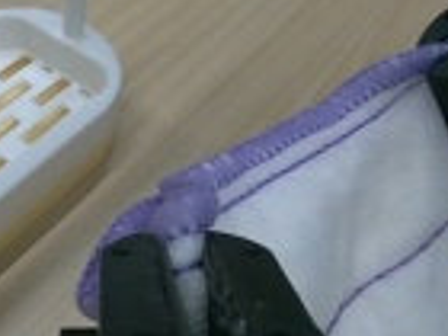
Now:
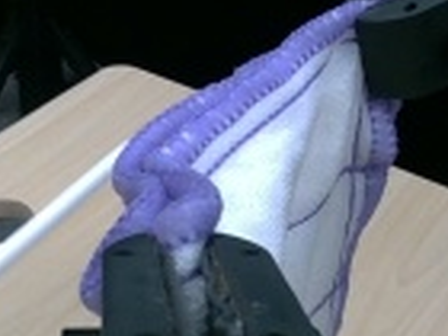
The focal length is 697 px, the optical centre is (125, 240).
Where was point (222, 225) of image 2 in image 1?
moved
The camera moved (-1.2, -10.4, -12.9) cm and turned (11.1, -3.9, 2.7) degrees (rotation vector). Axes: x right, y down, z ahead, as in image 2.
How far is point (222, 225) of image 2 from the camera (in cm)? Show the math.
Match in image 1: it moved, so can't triangulate
Estimated depth ~ 12.7 cm
